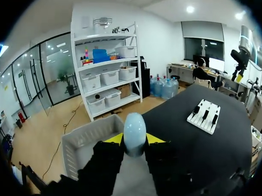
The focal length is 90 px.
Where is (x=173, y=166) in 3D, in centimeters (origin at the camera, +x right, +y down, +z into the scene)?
(3.2, 5.3, 4.9)

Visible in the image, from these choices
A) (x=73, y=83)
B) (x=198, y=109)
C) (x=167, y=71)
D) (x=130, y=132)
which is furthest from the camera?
(x=167, y=71)

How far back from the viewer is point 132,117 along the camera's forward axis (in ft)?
0.323

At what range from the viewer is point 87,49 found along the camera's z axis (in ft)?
4.698

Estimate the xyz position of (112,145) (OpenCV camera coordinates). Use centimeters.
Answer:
(-1.8, 4.6, 7.7)

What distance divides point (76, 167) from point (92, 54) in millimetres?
1814

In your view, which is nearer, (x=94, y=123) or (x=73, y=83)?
(x=94, y=123)

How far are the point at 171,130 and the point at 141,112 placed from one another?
4.534ft

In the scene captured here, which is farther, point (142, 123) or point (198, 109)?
point (198, 109)

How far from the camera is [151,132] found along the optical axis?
0.336 meters

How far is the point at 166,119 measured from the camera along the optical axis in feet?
1.298

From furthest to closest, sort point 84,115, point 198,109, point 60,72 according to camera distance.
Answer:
1. point 60,72
2. point 84,115
3. point 198,109

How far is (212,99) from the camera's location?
0.484m

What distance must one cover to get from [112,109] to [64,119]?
48.74 inches

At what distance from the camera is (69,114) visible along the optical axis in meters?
1.801

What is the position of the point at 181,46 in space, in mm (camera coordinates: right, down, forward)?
(1888, -1944, 2607)

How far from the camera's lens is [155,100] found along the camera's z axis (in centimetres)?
202.8

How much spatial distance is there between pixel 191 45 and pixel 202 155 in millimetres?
3598

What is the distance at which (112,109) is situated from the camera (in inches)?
69.95

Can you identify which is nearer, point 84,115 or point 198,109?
point 198,109

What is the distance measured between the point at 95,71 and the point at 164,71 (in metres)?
2.102

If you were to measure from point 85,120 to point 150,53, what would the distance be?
2275mm

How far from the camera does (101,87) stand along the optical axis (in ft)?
4.698
